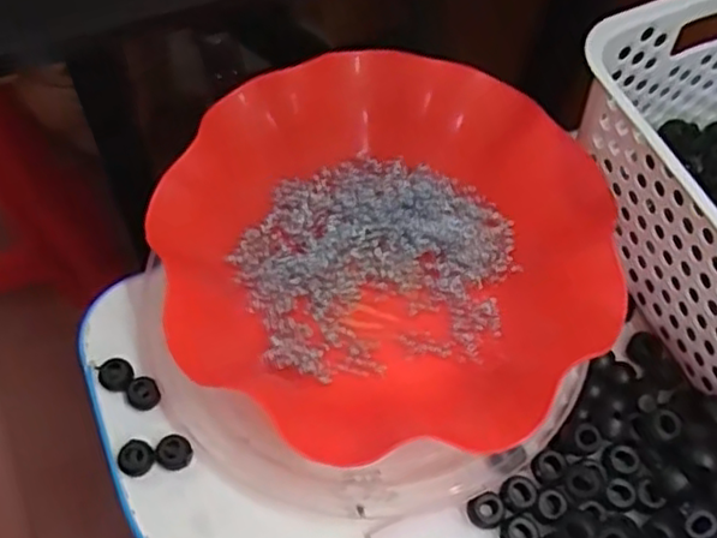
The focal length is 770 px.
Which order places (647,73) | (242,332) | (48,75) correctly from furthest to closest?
(48,75)
(647,73)
(242,332)

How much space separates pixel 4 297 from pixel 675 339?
948 mm

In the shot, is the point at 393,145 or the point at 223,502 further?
the point at 393,145

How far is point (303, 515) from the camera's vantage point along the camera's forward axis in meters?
0.374

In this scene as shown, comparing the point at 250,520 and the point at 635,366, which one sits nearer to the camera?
the point at 250,520

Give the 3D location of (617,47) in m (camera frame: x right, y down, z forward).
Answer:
(0.131, -0.112, 0.402)

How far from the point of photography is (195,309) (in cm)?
36.8

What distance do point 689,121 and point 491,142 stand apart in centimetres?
13.9

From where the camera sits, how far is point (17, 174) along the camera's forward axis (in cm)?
121.4

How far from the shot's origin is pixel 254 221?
0.430m

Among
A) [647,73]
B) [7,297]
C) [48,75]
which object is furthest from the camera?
[7,297]

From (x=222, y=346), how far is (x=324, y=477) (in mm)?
87

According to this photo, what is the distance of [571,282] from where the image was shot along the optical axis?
39.4 centimetres

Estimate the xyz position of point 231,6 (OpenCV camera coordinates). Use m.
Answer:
(-0.070, -0.143, 0.420)

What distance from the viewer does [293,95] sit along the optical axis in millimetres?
429

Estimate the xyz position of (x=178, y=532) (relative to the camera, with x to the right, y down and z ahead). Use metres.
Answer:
(-0.088, 0.129, 0.368)

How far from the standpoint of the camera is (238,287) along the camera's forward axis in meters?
0.416

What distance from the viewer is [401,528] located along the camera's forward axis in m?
0.372

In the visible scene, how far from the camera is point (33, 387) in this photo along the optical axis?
1143 mm

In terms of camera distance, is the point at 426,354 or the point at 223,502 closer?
the point at 223,502

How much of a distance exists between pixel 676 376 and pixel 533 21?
33.0 centimetres

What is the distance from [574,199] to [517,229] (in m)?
0.039

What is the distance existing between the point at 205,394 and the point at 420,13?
12.69 inches
